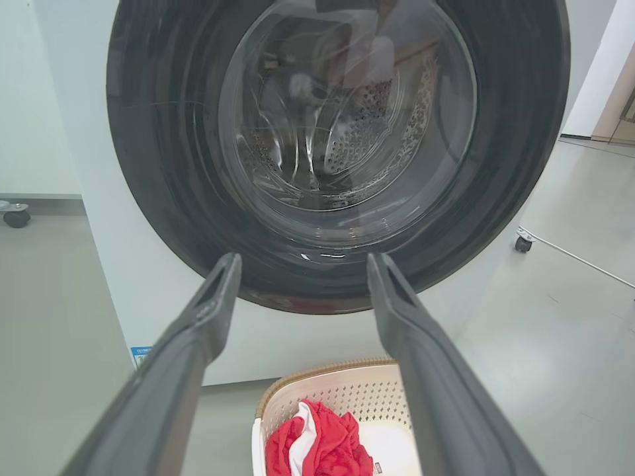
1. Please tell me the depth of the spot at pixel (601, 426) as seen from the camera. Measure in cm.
65.5 centimetres
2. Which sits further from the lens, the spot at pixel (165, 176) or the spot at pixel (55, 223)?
the spot at pixel (55, 223)
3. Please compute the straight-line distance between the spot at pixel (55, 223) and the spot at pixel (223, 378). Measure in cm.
76.5 centimetres
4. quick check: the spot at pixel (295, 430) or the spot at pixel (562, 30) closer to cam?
the spot at pixel (562, 30)
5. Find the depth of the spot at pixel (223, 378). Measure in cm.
56.4 centimetres
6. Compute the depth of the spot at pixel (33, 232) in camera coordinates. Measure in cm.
85.6 centimetres
